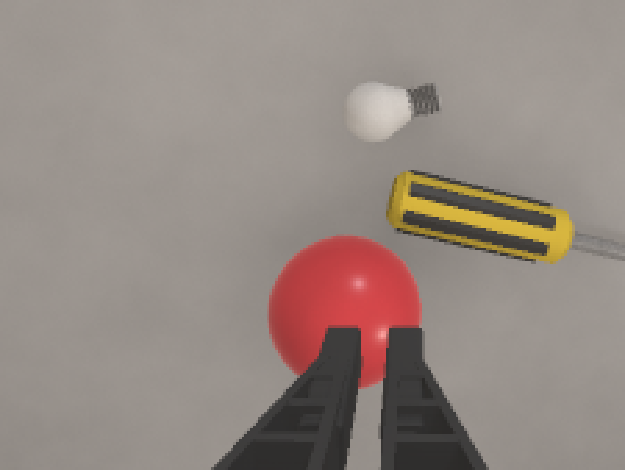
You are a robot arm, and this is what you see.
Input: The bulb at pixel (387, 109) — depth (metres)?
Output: 0.199
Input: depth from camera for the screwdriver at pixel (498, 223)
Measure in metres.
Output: 0.205
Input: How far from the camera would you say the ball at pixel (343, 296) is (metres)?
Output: 0.187
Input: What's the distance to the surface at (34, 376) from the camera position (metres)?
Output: 0.267
